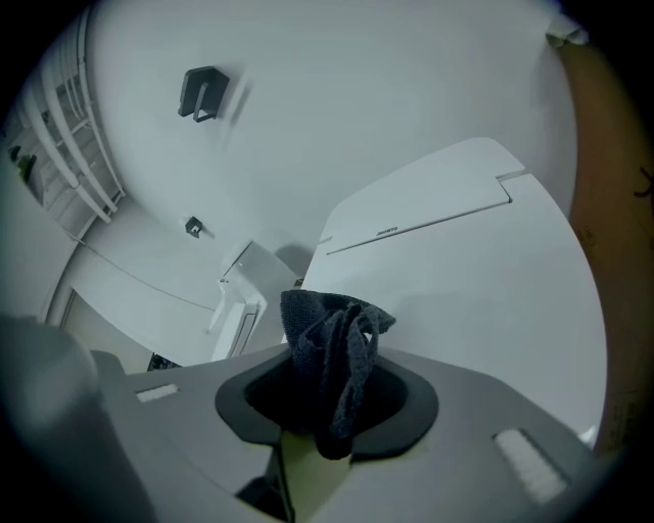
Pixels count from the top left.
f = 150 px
Could you check if the spot at pixel 352,131 is closer to the camera than 0.2 meters?
(1) No
(2) Yes
Answer: (1)
Can you estimate how far the bunched cloth near 332,351 is from the spot at pixel 257,180?
(1) 0.695 meters
(2) 3.194 meters
(3) 6.848 meters
(4) 1.490 meters
Answer: (1)
Tell me whether the spot at pixel 292,279 is closer to the camera than the bunched cloth near 332,351.
(1) No
(2) Yes
Answer: (1)
